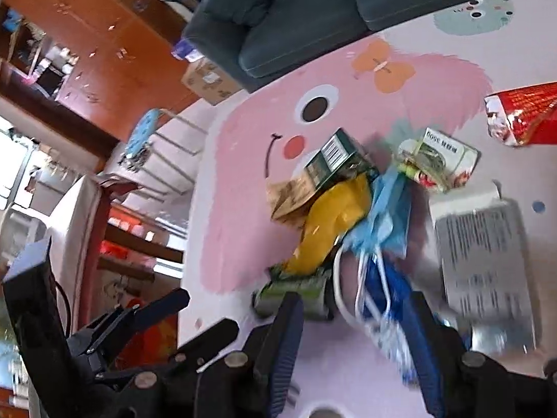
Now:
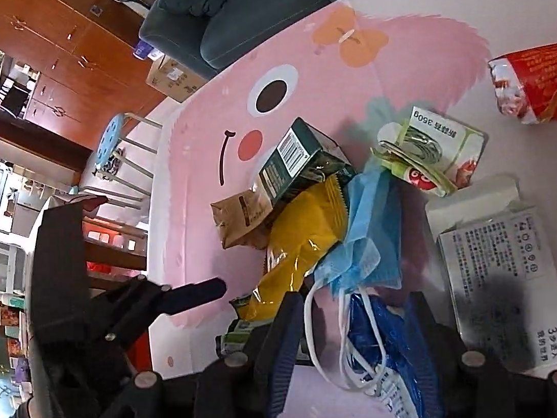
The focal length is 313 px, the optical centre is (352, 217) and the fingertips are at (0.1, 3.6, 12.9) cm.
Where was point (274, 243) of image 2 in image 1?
[313, 219]
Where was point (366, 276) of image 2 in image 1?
[382, 241]
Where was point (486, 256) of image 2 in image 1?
[470, 239]
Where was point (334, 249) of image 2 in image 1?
[360, 223]
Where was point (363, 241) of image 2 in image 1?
[381, 216]
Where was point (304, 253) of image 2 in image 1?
[337, 223]
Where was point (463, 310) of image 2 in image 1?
[450, 278]
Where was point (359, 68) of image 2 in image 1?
[389, 94]
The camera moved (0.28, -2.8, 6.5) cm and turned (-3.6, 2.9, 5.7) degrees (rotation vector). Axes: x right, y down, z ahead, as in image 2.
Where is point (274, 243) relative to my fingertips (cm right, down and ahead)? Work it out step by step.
Same point in image 1: (313, 219)
Lens distortion: small
With the camera's turn undone = (313, 219) rotated by (3.6, -2.9, -5.7) degrees = (296, 204)
Disparity in y = 204 - 243 = -39 px
Pixels from centre = 204 - 217 = -13 px
Depth = (focal length * move down - pixels from centre * move ahead) / disparity = (313 * (-2.8) - (-13) * 6.5) / (-39) = (-876.4 - (-84.5)) / (-39) = -791.9 / (-39) = 20.3 cm
Right of the camera = (x - centre x) * depth / focal length = (274 - 352) * 20.3 / 313 = -5.1 cm
Down from the camera = (y - centre y) * depth / focal length = (243 - 217) * 20.3 / 313 = 1.7 cm
From the fingertips = (right, down, depth) - fingertips = (-5.1, 1.7, 20.3) - (0.1, 3.6, 12.9) = (-5.2, -1.9, 7.4) cm
If I closed now, would that point be between the fingertips? no
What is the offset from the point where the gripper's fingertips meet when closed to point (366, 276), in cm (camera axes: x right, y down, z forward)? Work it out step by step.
Same point in image 1: (382, 241)
Lens distortion: small
With the camera's turn undone = (382, 241) rotated by (3.6, -2.9, -5.7) degrees = (367, 219)
Disparity in y = 219 - 276 = -57 px
Pixels from centre = 219 - 217 = 2 px
Depth = (focal length * move down - pixels from centre * move ahead) / disparity = (313 * (-2.8) - 2 * 6.5) / (-57) = (-876.4 - 13) / (-57) = -889.4 / (-57) = 15.6 cm
Right of the camera = (x - centre x) * depth / focal length = (366 - 352) * 15.6 / 313 = 0.7 cm
Down from the camera = (y - centre y) * depth / focal length = (276 - 217) * 15.6 / 313 = 2.9 cm
From the fingertips = (right, down, depth) - fingertips = (0.7, 2.9, 15.6) - (0.1, 3.6, 12.9) = (0.6, -0.7, 2.7) cm
If I closed now, would that point be between the fingertips? no
